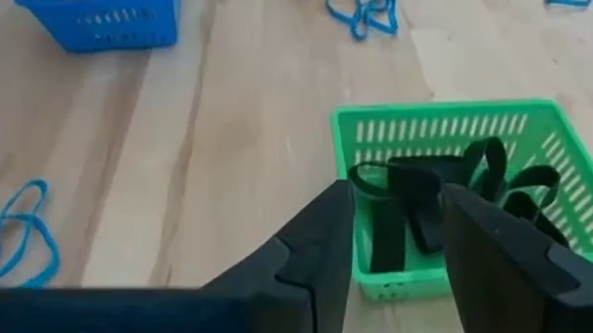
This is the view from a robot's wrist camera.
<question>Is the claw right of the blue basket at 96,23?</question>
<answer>yes</answer>
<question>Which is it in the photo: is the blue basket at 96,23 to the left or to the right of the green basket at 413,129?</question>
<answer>left</answer>
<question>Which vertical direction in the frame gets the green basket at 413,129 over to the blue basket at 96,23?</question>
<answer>up</answer>
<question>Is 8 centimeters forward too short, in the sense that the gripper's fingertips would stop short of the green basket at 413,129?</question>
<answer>yes</answer>
